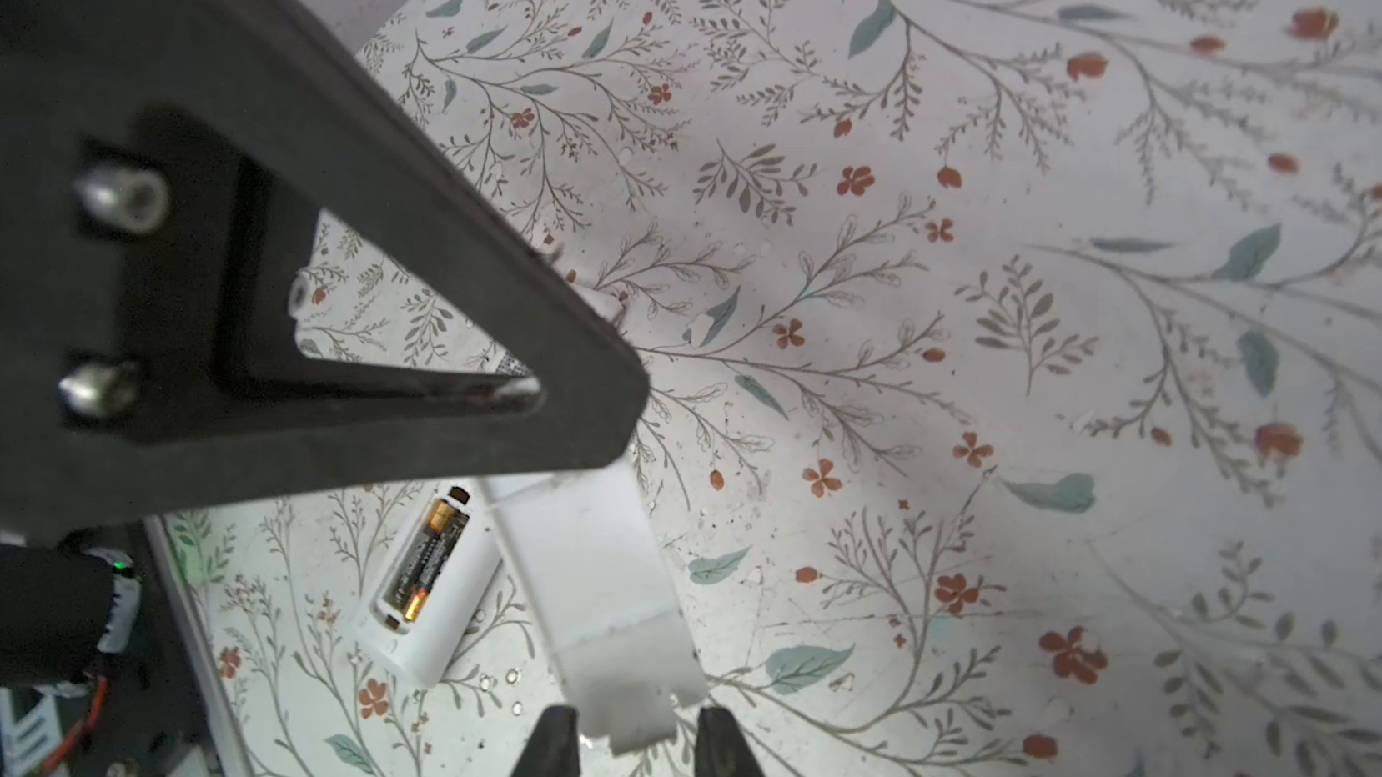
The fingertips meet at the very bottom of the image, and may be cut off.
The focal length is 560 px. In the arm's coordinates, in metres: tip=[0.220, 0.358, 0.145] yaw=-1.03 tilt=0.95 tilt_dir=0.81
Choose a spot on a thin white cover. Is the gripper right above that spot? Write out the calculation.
Thin white cover: pixel (596, 593)
Going straight down, the gripper lands at: (634, 738)
Error right in the picture ≈ -0.002 m
Error up in the picture ≈ 0.021 m
Picture right, in the arm's axes = (cos(yaw), sin(yaw)) = (cos(-1.03), sin(-1.03)) = (0.515, -0.857)
Picture up, in the arm's axes = (-sin(yaw), cos(yaw)) = (0.857, 0.515)
Move = error right × picture right + error up × picture up = -0.002 × (0.515, -0.857) + 0.021 × (0.857, 0.515) = (0.017, 0.013) m
Goal = tip + move = (0.220, 0.358) + (0.017, 0.013) = (0.237, 0.371) m
Distance to move = √(0.017² + 0.013²) = 0.021 m
Lined up (within 0.02 m)? 0.021 ≥ 0.02, so no
